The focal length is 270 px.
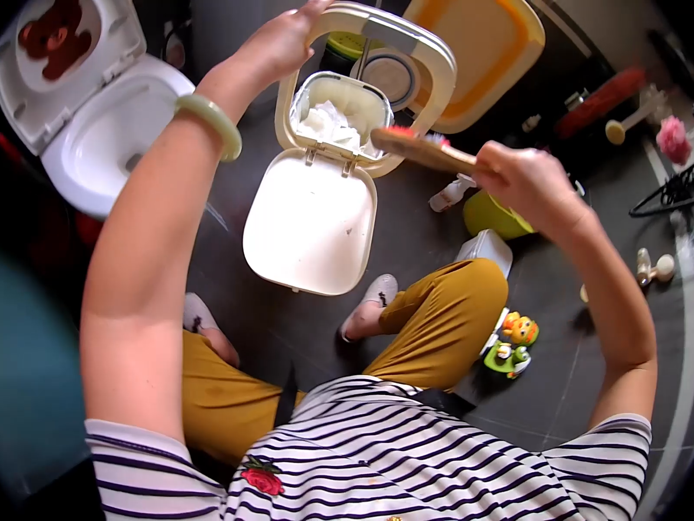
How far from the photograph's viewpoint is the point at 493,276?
44.9 cm

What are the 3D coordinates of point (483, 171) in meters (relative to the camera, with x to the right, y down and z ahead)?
(0.155, -0.099, 0.261)

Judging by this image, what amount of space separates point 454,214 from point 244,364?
91.9 cm

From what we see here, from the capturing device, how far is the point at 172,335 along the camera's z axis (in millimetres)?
156

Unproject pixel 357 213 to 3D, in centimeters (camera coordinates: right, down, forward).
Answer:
(1.7, -7.5, 42.2)

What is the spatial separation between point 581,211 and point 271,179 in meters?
0.40

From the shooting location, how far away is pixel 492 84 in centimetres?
76.7

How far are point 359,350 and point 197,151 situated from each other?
735mm

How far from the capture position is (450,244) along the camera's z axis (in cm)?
102.6

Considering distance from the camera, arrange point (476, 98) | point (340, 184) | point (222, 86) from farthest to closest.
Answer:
1. point (476, 98)
2. point (340, 184)
3. point (222, 86)

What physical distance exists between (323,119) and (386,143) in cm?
35.4

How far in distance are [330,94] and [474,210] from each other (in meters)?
0.72

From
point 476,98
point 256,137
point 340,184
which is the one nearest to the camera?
point 340,184

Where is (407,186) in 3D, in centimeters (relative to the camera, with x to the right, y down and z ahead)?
(23.5, -28.6, 98.4)

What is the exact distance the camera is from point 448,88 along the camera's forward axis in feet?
0.86

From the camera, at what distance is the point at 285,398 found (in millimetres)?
407

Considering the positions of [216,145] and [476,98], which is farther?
[476,98]

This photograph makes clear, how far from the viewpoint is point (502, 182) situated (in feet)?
0.78

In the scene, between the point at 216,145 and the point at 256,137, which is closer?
the point at 216,145

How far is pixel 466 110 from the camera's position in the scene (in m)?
0.90

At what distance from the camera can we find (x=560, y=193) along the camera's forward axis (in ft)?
0.62

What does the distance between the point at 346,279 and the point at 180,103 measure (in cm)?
30.5
